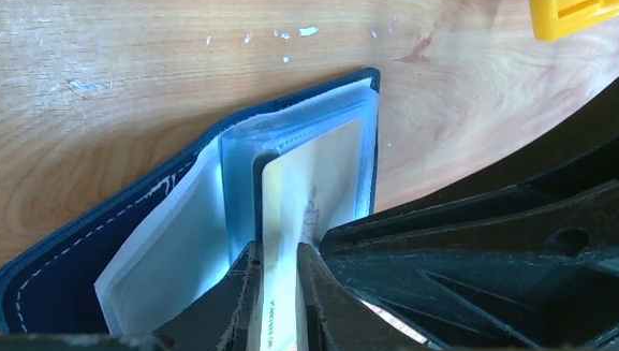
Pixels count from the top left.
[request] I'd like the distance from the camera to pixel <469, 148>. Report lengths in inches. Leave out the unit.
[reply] 11.3
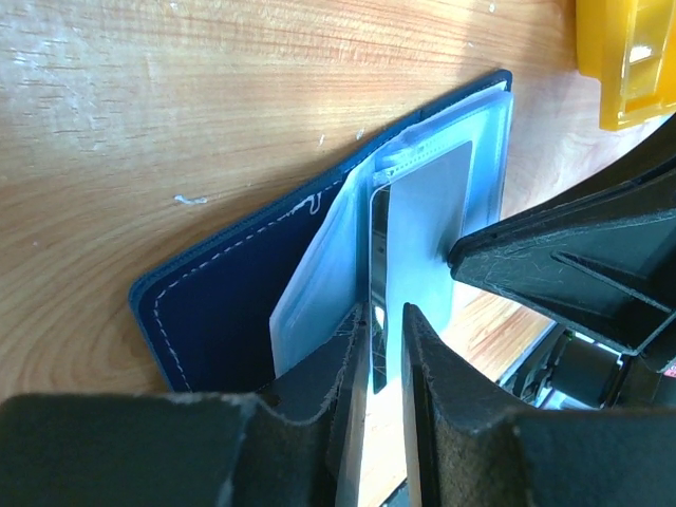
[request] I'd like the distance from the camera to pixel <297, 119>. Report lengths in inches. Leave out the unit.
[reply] 4.3
